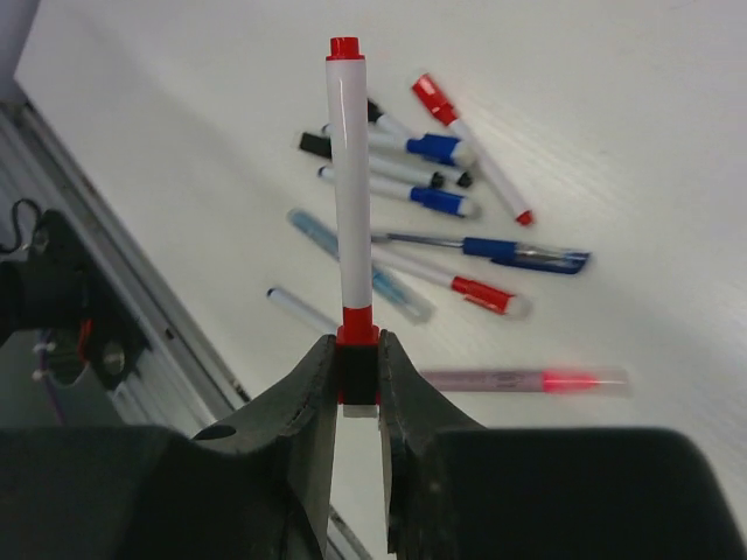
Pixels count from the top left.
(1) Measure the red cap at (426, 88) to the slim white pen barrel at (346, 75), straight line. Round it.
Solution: 6 inches
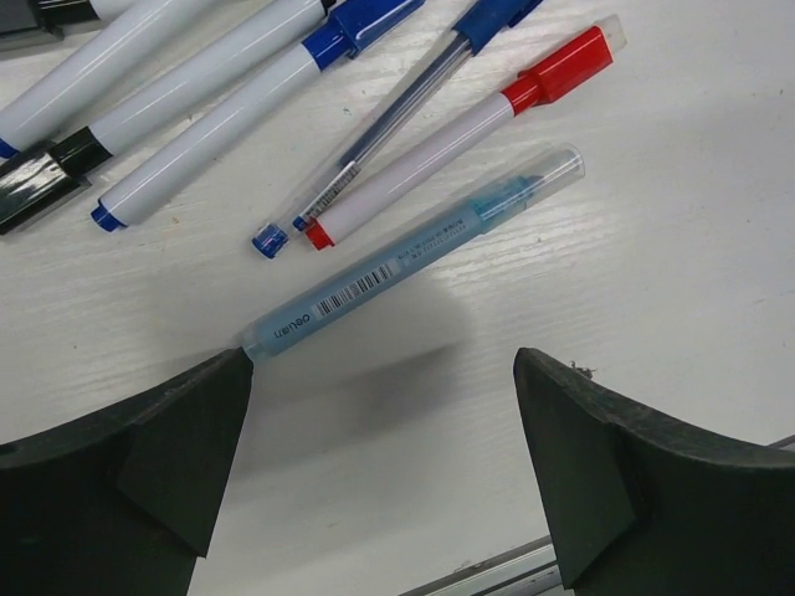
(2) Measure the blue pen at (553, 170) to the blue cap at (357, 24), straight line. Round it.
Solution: 3 inches
